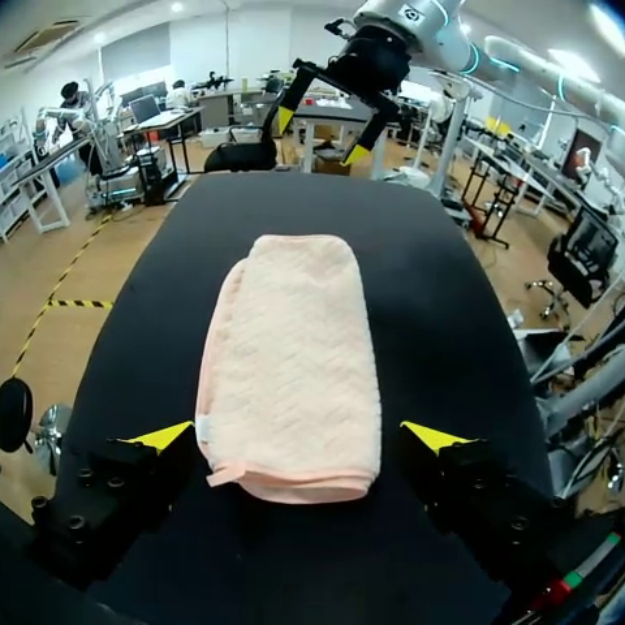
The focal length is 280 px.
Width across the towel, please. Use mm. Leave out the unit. 208
